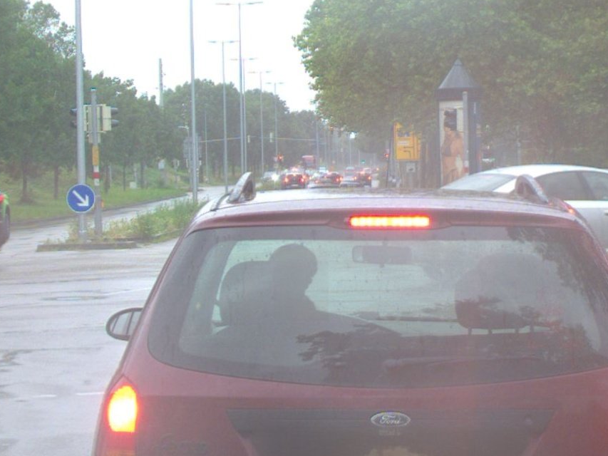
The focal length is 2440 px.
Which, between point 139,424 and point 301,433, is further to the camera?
point 139,424

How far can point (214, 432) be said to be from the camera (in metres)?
6.14

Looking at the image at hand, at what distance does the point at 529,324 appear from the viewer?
6239 millimetres

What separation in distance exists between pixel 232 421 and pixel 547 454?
79 centimetres

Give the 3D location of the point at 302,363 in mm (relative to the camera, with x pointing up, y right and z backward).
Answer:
(-340, -3, -6153)

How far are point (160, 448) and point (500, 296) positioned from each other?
937 mm

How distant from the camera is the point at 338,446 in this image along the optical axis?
607 cm

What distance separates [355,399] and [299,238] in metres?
0.46

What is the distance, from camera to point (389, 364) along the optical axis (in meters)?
6.10

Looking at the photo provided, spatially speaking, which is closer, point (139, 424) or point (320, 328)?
point (320, 328)

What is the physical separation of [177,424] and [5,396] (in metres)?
0.45

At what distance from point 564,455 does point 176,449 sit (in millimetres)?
973

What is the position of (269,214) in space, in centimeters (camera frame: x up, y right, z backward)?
(3, -9, -619)

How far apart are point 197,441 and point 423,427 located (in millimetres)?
566

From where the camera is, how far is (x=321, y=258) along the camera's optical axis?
20.1 ft

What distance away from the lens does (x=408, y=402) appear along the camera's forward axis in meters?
6.07

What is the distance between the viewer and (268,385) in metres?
6.09

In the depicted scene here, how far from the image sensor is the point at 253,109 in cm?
621

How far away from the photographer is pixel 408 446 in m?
6.09

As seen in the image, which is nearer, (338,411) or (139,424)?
(338,411)

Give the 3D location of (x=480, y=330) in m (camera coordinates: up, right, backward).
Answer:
(-0.26, 0.44, -6.11)
